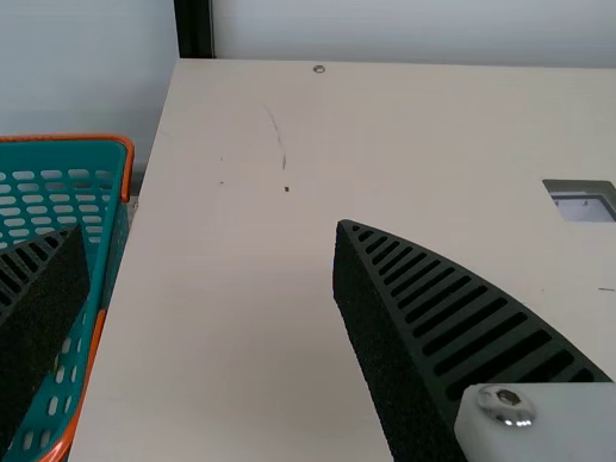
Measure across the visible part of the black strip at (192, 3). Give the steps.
Real span ≈ 3.9 cm
Edges: (174, 5), (210, 3)
Apparent span = √((210 − 174)² + (5 − 3)²) = 36 px
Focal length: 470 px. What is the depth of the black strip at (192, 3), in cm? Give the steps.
Distance from the camera = focal length × real span ÷ apparent span = 470 × 3.9 ÷ 36 = 50.9 cm
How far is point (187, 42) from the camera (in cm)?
54.7
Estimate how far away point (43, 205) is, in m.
0.598
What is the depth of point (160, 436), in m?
0.271
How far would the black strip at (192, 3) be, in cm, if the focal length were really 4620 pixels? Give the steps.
Distance from the camera = focal length × real span ÷ apparent span = 4620 × 3.9 ÷ 36 = 500.5 cm
